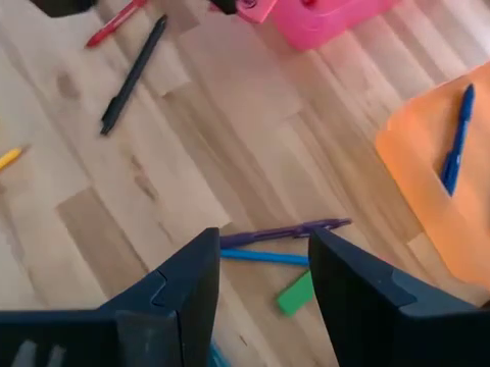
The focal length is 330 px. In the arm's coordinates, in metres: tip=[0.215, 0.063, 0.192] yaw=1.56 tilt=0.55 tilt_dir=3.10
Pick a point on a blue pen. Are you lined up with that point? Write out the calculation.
Blue pen: at (260, 258)
Going straight down, the gripper lands at: (245, 244)
Error right in the picture ~ 0.013 m
Error up in the picture ~ -0.013 m
Picture right, in the arm's axes = (cos(yaw), sin(yaw)) = (cos(1.56), sin(1.56)) = (0.011, 1.000)
Picture up, in the arm's axes = (-sin(yaw), cos(yaw)) = (-1.000, 0.011)
Move = error right * picture right + error up * picture up = 0.013 * (0.011, 1.000) + (-0.013) * (-1.000, 0.011) = (0.013, 0.013) m
Target = tip + move = (0.215, 0.063) + (0.013, 0.013) = (0.228, 0.076) m
Length of the move = sqrt(0.013**2 + 0.013**2) = 0.018 m
Lined up (within 0.02 m)? 0.018 < 0.02, so yes
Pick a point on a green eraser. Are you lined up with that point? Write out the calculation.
Green eraser: at (293, 294)
Going straight down, the gripper lands at: (245, 244)
Error right in the picture ~ 0.043 m
Error up in the picture ~ -0.046 m
Picture right, in the arm's axes = (cos(yaw), sin(yaw)) = (cos(1.56), sin(1.56)) = (0.011, 1.000)
Picture up, in the arm's axes = (-sin(yaw), cos(yaw)) = (-1.000, 0.011)
Move = error right * picture right + error up * picture up = 0.043 * (0.011, 1.000) + (-0.046) * (-1.000, 0.011) = (0.046, 0.042) m
Target = tip + move = (0.215, 0.063) + (0.046, 0.042) = (0.261, 0.105) m
Length of the move = sqrt(0.046**2 + 0.042**2) = 0.062 m
Lined up (within 0.02 m)? 0.062 >= 0.02, so no
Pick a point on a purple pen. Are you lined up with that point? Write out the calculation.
Purple pen: at (282, 233)
Going straight down, the gripper lands at: (245, 244)
Error right in the picture ~ 0.035 m
Error up in the picture ~ 0.009 m
Picture right, in the arm's axes = (cos(yaw), sin(yaw)) = (cos(1.56), sin(1.56)) = (0.011, 1.000)
Picture up, in the arm's axes = (-sin(yaw), cos(yaw)) = (-1.000, 0.011)
Move = error right * picture right + error up * picture up = 0.035 * (0.011, 1.000) + 0.009 * (-1.000, 0.011) = (-0.009, 0.035) m
Target = tip + move = (0.215, 0.063) + (-0.009, 0.035) = (0.206, 0.098) m
Length of the move = sqrt((-0.009)**2 + 0.035**2) = 0.036 m
Lined up (within 0.02 m)? 0.036 >= 0.02, so no
